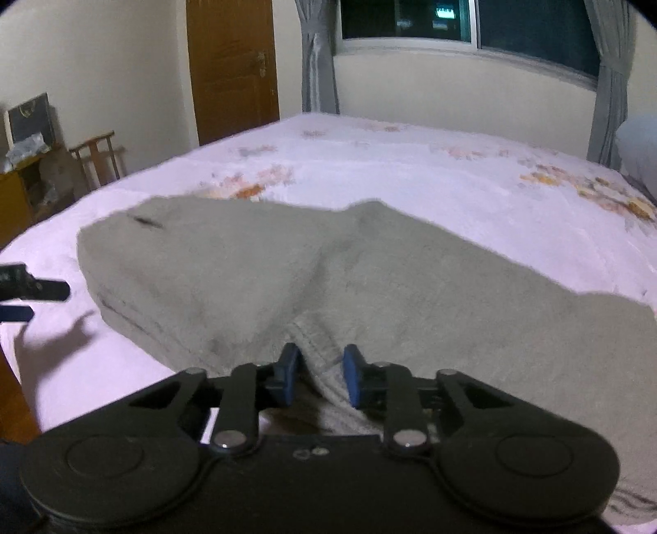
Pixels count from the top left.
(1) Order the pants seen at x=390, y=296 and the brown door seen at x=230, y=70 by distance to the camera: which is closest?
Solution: The pants is in front.
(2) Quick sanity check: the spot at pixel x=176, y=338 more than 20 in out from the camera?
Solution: no
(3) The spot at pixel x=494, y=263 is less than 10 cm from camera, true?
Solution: no
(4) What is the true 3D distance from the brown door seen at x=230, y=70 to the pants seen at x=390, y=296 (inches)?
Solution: Straight line: 90.4 in.
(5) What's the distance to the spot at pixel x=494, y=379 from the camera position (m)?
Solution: Somewhere near 0.143 m.
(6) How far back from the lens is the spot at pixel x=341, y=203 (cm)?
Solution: Estimated at 39.3 cm.
